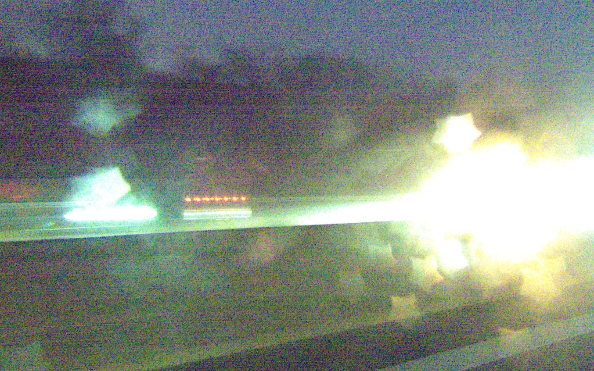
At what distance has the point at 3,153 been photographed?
84.9 feet

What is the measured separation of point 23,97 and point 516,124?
4302 cm

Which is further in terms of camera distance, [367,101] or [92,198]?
[367,101]

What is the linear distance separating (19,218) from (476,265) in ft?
77.3

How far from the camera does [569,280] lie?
19.2ft

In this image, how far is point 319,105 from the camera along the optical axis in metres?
49.3

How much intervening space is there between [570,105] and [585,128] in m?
2.51

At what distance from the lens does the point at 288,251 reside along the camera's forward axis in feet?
13.1

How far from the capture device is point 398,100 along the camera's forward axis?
54.9 metres

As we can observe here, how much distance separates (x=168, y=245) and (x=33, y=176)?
87.2 feet

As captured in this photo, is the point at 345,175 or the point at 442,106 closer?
the point at 345,175

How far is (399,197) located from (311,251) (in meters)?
32.5

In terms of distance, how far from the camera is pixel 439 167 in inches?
1879

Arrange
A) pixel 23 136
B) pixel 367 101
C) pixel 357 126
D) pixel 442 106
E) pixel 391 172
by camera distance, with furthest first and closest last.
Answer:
pixel 442 106 → pixel 367 101 → pixel 357 126 → pixel 391 172 → pixel 23 136

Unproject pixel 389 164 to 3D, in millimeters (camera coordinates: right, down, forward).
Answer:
(9457, -2124, 44008)

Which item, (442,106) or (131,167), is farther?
(442,106)

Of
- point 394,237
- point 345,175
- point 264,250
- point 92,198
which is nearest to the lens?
point 264,250

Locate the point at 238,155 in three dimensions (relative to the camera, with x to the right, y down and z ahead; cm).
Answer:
(-452, -225, 3339)

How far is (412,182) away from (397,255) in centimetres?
4147

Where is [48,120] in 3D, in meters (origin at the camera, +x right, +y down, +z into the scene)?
(-15.60, -3.96, 27.33)

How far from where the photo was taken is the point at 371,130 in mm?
48188

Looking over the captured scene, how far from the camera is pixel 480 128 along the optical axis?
6207 cm

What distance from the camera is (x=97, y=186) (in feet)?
82.1
